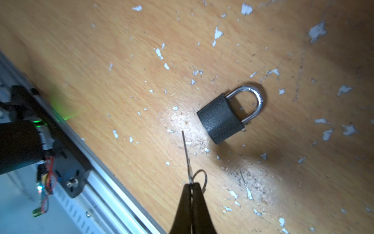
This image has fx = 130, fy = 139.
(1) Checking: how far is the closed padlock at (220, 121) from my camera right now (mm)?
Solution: about 108 millimetres
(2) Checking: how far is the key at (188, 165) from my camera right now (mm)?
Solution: about 138 millimetres
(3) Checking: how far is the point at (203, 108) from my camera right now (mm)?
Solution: about 113 millimetres
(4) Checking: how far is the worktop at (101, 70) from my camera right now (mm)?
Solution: about 163 millimetres
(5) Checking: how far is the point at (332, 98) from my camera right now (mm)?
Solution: about 91 millimetres
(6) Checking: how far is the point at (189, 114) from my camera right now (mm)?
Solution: about 130 millimetres
